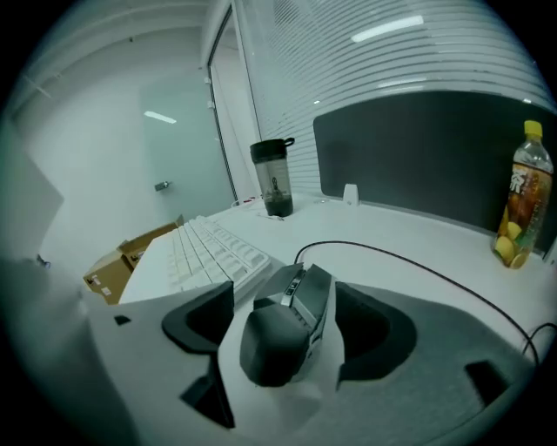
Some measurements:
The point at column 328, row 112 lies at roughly 0.286 meters from the camera.
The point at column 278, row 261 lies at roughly 0.193 meters from the camera.
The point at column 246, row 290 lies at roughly 0.141 meters from the camera.
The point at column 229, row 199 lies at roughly 1.580 meters from the camera.
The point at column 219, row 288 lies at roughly 0.068 meters from the camera.
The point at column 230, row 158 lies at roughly 1.477 meters from the camera.
